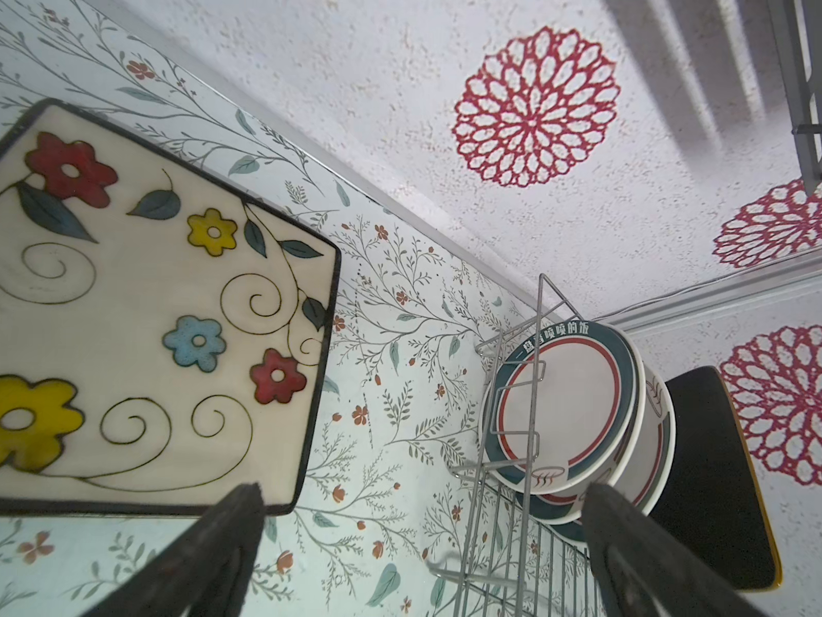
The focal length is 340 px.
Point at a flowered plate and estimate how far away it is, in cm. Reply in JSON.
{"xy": [149, 294], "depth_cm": 22.6}
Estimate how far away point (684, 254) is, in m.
0.539
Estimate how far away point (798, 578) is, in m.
0.439
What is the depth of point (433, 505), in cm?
33.3
